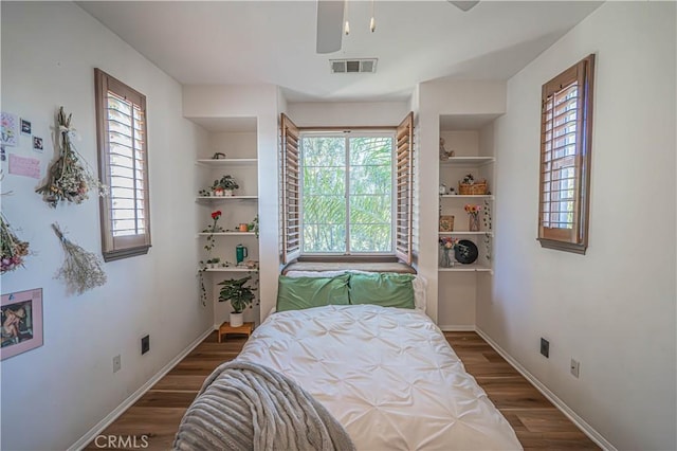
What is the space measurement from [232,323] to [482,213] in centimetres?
302

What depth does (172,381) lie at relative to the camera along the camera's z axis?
250 cm

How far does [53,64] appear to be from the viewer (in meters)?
1.65

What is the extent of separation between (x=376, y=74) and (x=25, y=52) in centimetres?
228

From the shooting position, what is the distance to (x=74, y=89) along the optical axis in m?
1.78

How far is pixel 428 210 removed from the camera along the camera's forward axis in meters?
2.93

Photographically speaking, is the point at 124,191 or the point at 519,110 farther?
the point at 519,110

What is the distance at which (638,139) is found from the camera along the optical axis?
5.20ft

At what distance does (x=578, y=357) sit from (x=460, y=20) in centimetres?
234

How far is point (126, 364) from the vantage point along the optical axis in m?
2.18

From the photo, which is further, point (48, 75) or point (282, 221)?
point (282, 221)

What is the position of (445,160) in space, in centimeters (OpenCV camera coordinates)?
(113, -68, 315)

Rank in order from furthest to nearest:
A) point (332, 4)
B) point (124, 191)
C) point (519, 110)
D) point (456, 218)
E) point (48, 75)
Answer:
point (456, 218) → point (519, 110) → point (124, 191) → point (48, 75) → point (332, 4)

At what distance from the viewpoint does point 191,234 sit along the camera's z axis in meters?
3.11

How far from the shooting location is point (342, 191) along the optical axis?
349 centimetres

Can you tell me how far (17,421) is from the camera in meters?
1.47

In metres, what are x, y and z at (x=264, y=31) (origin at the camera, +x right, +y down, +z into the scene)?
(-0.50, -1.32, 2.04)

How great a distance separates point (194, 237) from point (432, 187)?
2486mm

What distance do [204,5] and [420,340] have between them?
2500 mm

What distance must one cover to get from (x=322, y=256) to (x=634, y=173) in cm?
268

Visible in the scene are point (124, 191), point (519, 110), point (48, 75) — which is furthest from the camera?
point (519, 110)

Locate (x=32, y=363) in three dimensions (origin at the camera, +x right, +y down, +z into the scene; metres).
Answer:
(-1.56, 0.70, 1.53)

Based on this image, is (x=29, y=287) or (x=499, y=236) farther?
(x=499, y=236)
